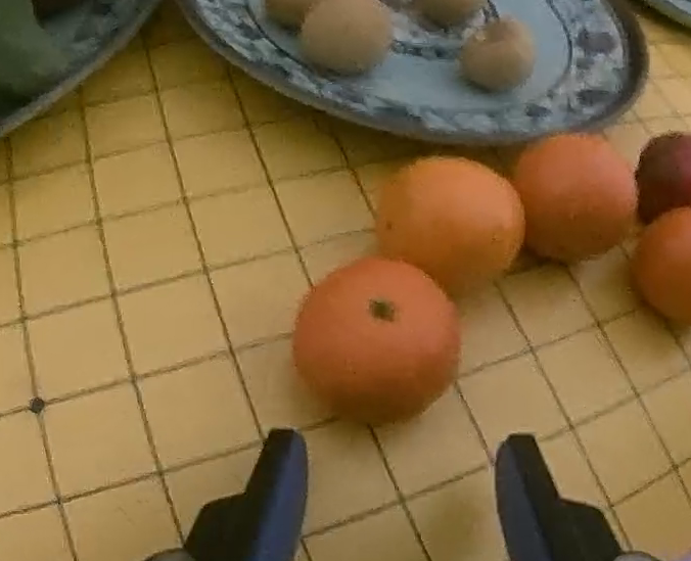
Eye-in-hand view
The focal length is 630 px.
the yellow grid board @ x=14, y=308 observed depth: 13.7 cm
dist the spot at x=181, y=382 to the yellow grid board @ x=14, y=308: 4.7 cm
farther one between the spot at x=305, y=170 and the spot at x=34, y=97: the spot at x=305, y=170
